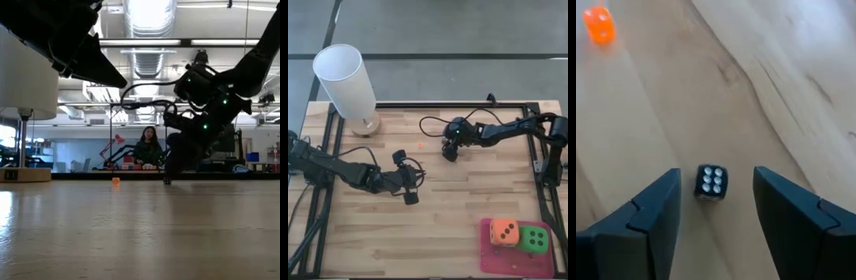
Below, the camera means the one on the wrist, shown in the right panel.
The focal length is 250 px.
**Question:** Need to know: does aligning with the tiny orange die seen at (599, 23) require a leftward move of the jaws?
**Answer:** yes

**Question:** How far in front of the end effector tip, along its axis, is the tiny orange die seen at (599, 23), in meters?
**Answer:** Around 0.058 meters to go.

